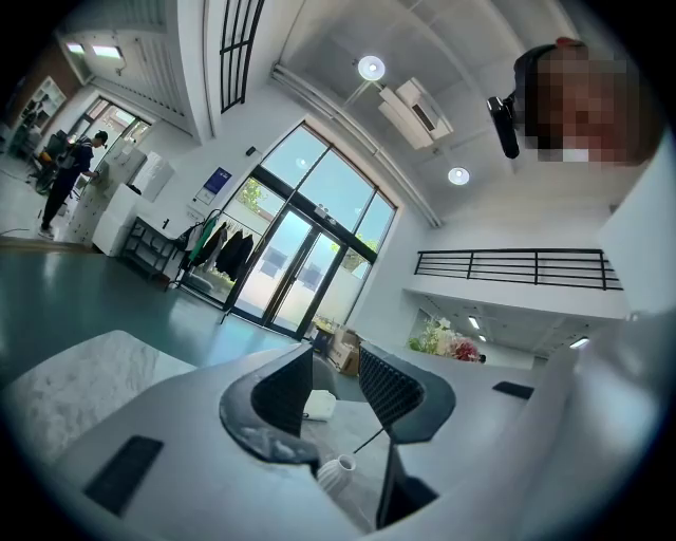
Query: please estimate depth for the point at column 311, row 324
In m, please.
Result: 3.31 m
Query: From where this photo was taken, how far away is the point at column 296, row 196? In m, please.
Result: 3.07 m
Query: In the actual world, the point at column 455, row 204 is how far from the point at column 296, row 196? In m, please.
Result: 4.85 m
